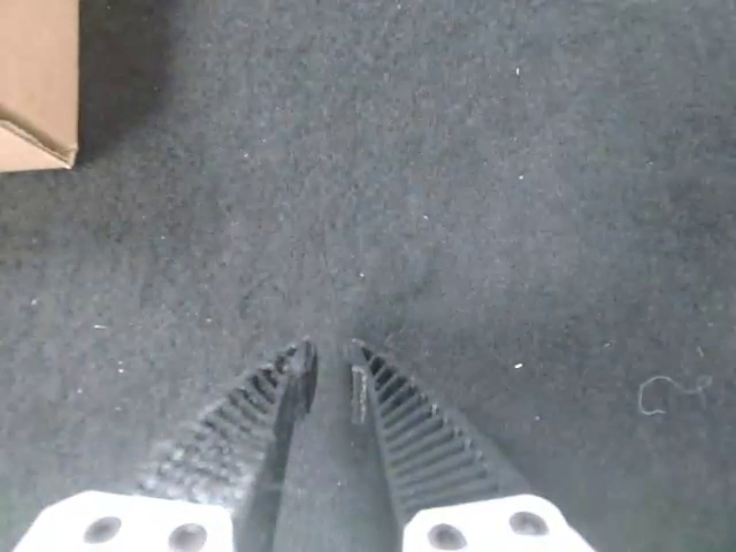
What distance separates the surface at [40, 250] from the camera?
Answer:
Roughly 5.6 in from the viewpoint.
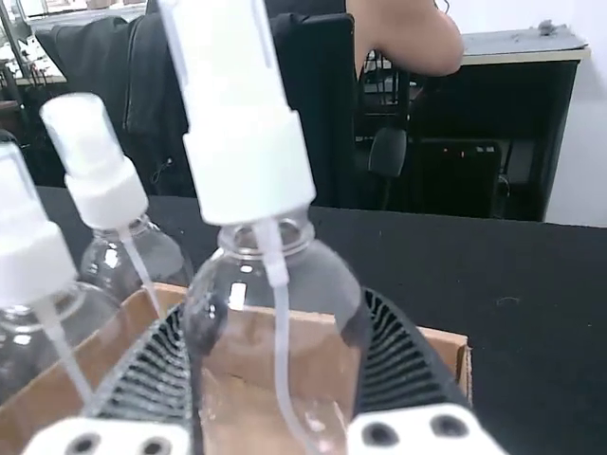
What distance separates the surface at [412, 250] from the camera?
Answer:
Roughly 11.5 in from the viewpoint.
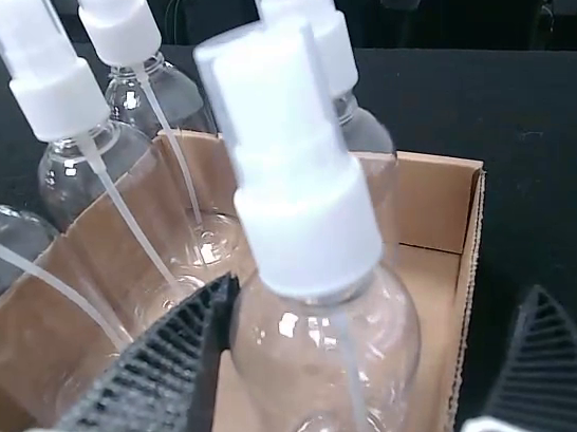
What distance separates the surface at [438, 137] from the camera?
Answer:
Roughly 10.8 in from the viewpoint.
